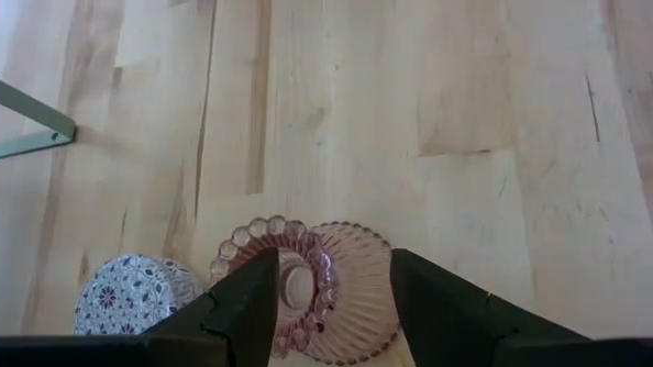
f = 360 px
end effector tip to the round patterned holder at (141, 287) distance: 11.0 centimeters
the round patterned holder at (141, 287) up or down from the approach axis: down
